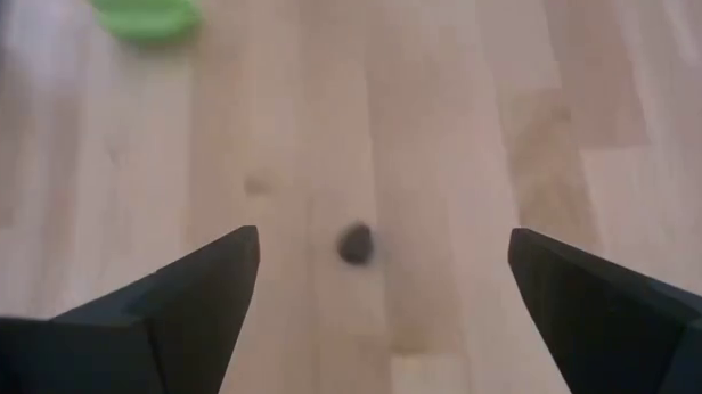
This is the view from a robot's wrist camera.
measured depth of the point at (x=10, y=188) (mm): 286
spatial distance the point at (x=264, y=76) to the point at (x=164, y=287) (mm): 244
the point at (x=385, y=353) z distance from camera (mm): 236
